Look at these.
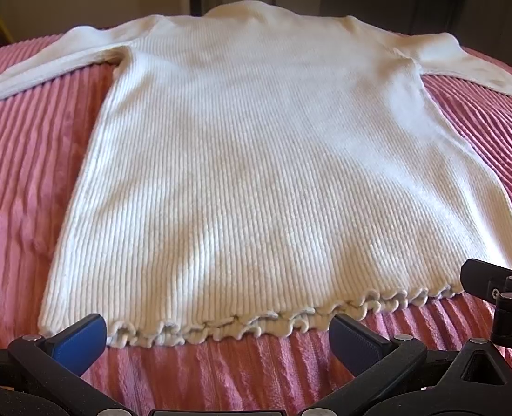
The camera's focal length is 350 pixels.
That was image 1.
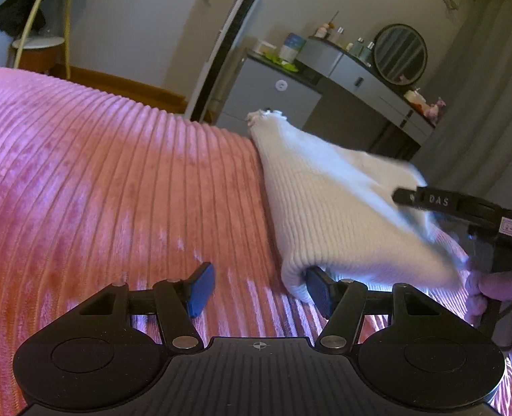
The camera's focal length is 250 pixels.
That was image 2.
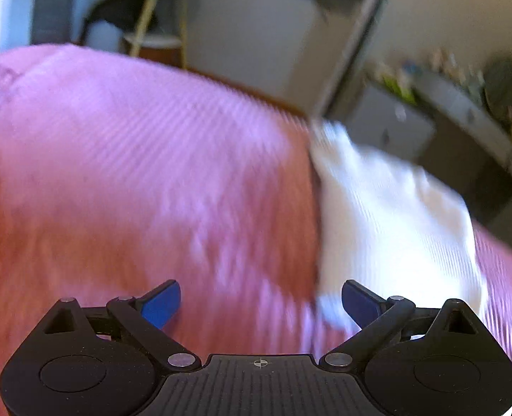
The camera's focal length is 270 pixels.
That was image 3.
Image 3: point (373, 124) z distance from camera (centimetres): 116.3
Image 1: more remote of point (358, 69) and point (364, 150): point (358, 69)
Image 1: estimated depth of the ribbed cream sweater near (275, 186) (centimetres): 24.6
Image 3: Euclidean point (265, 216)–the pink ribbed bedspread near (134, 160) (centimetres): 13.3
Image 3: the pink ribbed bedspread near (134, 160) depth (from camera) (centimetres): 22.7
